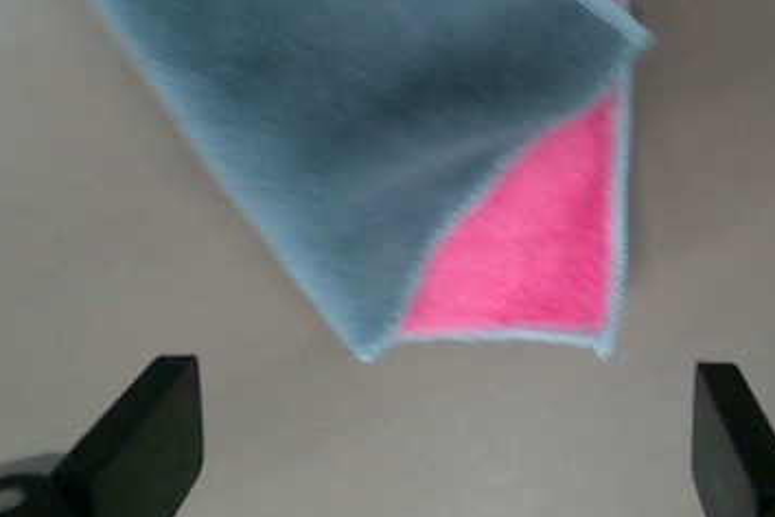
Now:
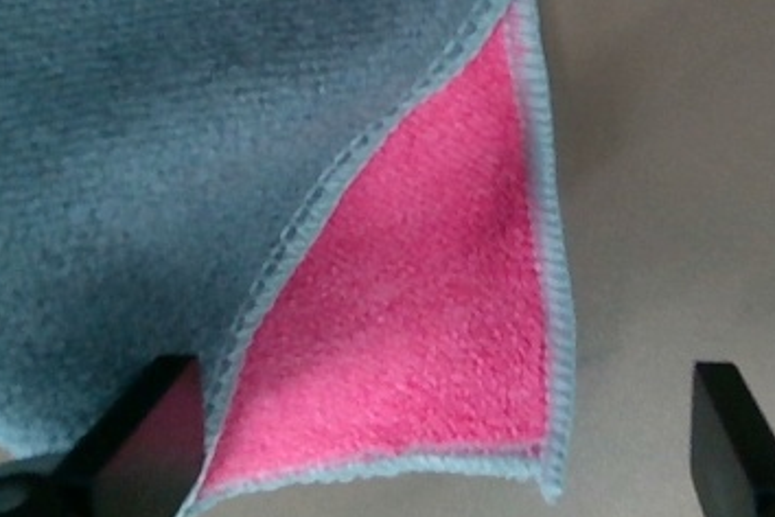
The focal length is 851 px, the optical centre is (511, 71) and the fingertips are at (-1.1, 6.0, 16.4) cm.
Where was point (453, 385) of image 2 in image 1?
[545, 289]
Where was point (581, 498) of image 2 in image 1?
[622, 356]
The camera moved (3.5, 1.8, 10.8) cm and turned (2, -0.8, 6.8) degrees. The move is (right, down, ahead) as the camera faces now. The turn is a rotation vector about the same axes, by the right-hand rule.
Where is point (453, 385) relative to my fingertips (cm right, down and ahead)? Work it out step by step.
Same point in image 1: (545, 289)
Lens distortion: small
Corrected for the turn = (545, 289) rotated by (-2, 0.8, -6.8) degrees = (585, 315)
Shift in x = 585 - 453 = 132 px
Pixels from centre = 585 - 511 = 74 px
Depth = (focal length * move right - pixels from centre * move ahead) / shift = (851 * 3.5 - 74 * 10.8) / 132 = (2978.5 - 799.2) / 132 = 2179.3 / 132 = 16.5 cm
Right of the camera = (x - centre x) * depth / focal length = (453 - 511) * 16.5 / 851 = -1.1 cm
Down from the camera = (y - centre y) * depth / focal length = (385 - 71) * 16.5 / 851 = 6.1 cm
From the fingertips = (right, down, depth) - fingertips = (-1.1, 6.1, 16.5) - (-1.1, 6.0, 16.4) = (0.0, 0.1, 0.1) cm
Is that point where the fingertips would close? yes
